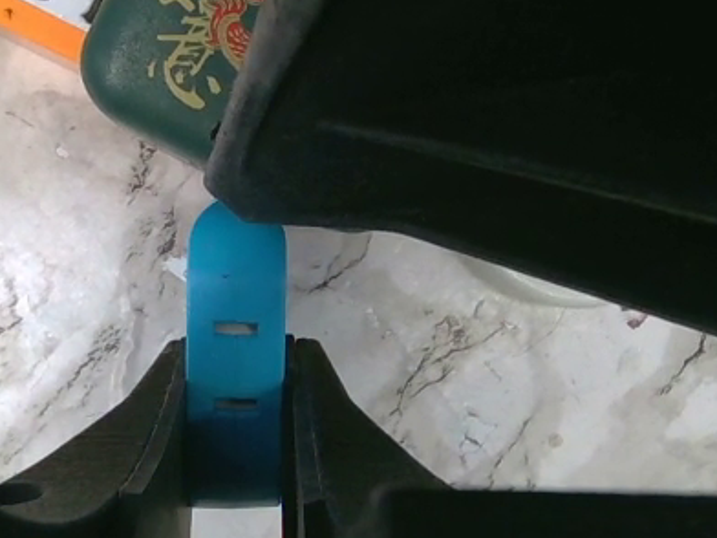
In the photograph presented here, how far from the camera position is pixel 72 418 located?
18.6 cm

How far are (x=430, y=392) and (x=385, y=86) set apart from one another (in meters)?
0.149

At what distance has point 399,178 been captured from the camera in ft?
0.282

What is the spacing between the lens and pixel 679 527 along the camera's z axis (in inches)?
1.43

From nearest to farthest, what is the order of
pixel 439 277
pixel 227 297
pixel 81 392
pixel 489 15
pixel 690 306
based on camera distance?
pixel 489 15 < pixel 690 306 < pixel 227 297 < pixel 81 392 < pixel 439 277

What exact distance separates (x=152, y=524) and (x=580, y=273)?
0.054 meters

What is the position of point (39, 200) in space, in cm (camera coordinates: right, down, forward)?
(-8.6, -1.9, 18.5)

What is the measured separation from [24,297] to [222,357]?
0.316 feet

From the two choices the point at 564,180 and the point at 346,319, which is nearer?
the point at 564,180

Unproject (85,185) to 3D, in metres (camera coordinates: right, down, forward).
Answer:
(-0.074, -0.023, 0.188)

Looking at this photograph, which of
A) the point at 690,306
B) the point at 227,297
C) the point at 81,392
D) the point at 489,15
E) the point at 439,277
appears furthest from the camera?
the point at 439,277

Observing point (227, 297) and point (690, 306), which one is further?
point (227, 297)

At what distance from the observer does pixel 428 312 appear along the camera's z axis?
0.677 feet

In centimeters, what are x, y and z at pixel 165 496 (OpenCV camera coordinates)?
(-2.0, 2.3, 7.2)

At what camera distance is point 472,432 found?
209mm

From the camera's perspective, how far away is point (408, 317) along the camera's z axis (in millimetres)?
205

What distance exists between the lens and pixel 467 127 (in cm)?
7.0

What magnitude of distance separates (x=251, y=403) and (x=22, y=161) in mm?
118

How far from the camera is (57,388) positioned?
0.186 meters

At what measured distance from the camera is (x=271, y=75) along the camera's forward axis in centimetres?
6.8

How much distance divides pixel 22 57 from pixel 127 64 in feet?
0.332

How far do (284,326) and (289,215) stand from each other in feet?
0.084
